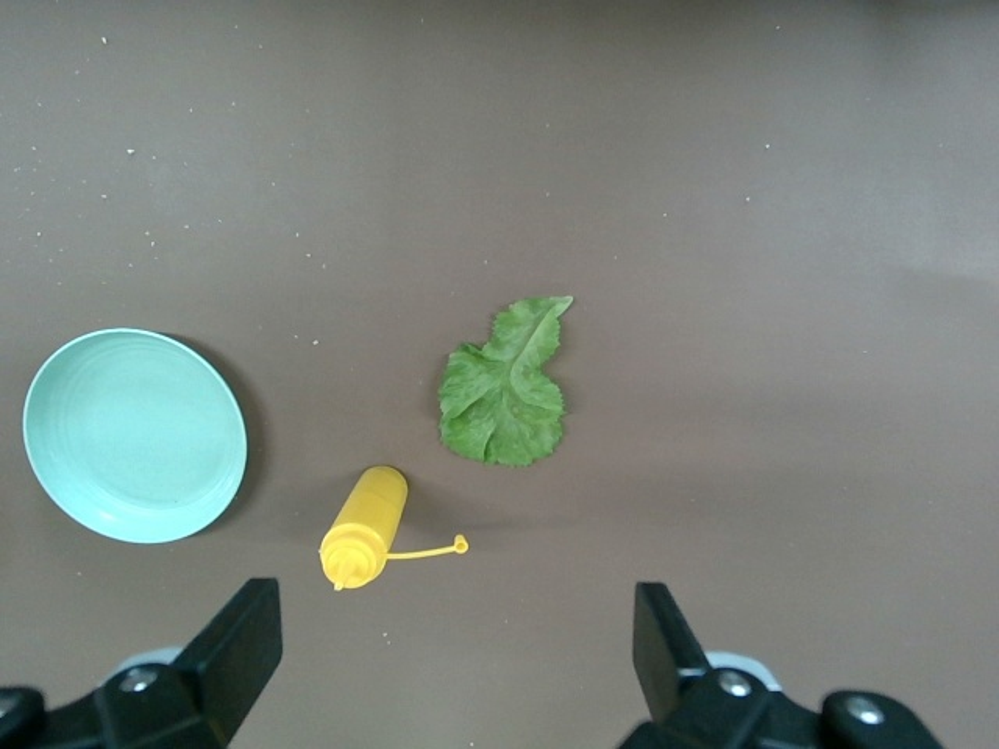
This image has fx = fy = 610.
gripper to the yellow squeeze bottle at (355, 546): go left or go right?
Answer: Left.
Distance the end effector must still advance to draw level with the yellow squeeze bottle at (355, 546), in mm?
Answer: Around 250 millimetres to go.
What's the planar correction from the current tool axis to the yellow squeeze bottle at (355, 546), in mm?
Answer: Move 91 millimetres left and 88 millimetres down.
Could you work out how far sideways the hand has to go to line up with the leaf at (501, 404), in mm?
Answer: 13 millimetres right, roughly.
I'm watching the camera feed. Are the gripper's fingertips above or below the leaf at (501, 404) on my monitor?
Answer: The gripper's fingertips appear below the leaf at (501, 404) in the shot.
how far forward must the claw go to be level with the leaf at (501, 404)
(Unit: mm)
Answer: 383 millimetres or so.
